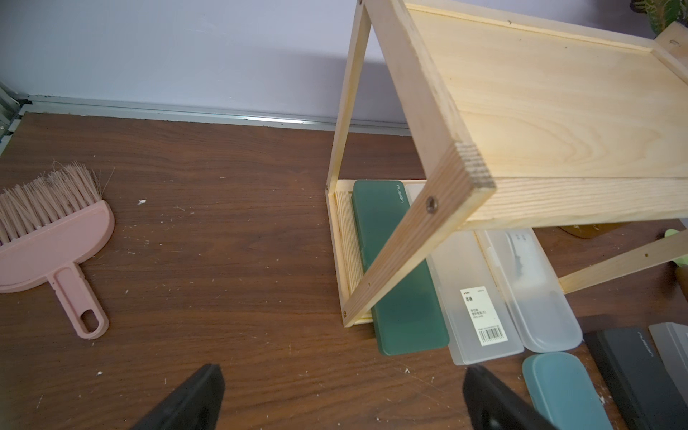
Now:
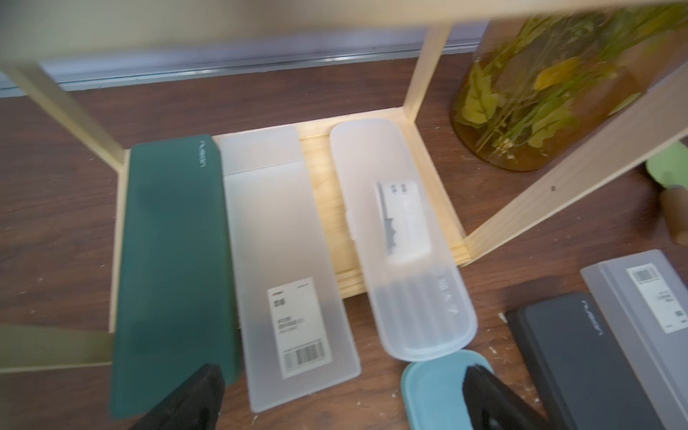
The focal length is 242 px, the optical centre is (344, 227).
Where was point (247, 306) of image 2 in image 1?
[449, 298]
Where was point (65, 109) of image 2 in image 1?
[340, 154]
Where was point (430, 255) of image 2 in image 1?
[546, 285]
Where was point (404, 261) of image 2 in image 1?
[528, 286]
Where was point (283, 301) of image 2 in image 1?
[471, 298]
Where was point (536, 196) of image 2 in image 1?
[630, 257]
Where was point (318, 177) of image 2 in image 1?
hidden
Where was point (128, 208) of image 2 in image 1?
[363, 221]
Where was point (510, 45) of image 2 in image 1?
hidden
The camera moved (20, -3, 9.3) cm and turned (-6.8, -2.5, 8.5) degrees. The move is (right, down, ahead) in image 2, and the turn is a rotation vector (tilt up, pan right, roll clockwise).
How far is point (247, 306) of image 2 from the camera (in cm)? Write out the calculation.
Same point in image 1: (449, 298)
Lens distortion: small
Corrected for the turn = (449, 298) rotated by (6.8, 2.5, -8.5) degrees = (466, 252)
Disparity in x = 466 − 247 = 219 px
Pixels from centre = 466 − 344 = 122 px
Depth = (focal length × move right − pixels from centre × move ahead) / disparity = (242 × 20 − 122 × 9.3) / 219 = (4840 − 1134.6) / 219 = 3705.4 / 219 = 16.9 cm
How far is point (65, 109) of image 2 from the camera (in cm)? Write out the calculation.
Same point in image 1: (340, 154)
Lens distortion: small
Corrected for the turn = (340, 154) rotated by (6.8, 2.5, -8.5) degrees = (337, 122)
Disparity in x = 337 − 65 = 272 px
Pixels from centre = 337 − 344 = -7 px
Depth = (focal length × move right − pixels from centre × move ahead) / disparity = (242 × 20 − (-7) × 9.3) / 272 = (4840 − (-65.1)) / 272 = 4905.1 / 272 = 18.0 cm
